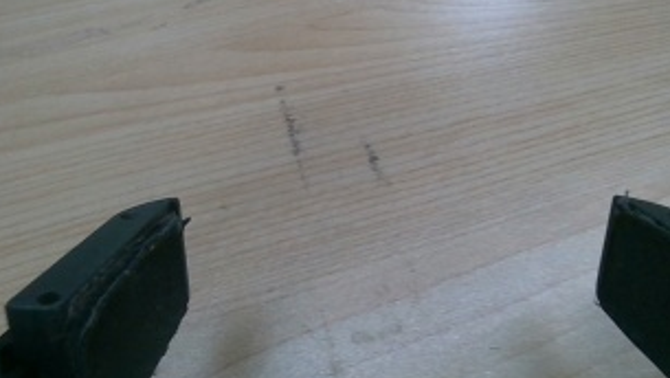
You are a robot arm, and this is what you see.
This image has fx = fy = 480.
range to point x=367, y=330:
12 centimeters
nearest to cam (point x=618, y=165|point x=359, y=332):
point x=359, y=332
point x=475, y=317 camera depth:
12 centimeters
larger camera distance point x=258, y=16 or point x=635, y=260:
point x=258, y=16
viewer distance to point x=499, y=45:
16 centimeters
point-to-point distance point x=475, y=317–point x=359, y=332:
3 centimeters
